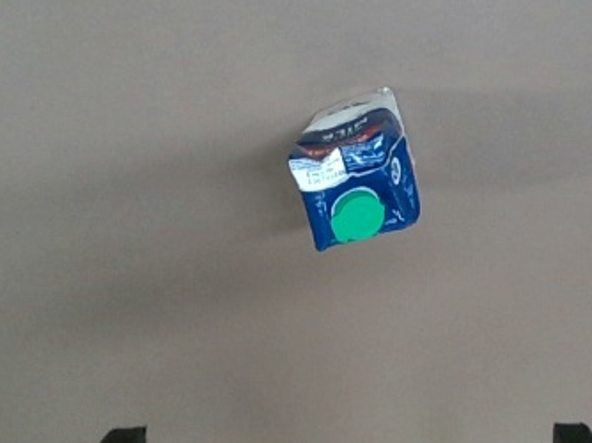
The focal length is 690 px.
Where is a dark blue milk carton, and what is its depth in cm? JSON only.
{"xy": [350, 162], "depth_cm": 42.5}
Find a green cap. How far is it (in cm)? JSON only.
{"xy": [358, 211], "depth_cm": 42.9}
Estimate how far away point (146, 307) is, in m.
0.653
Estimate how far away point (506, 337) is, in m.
0.676
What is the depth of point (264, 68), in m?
0.604
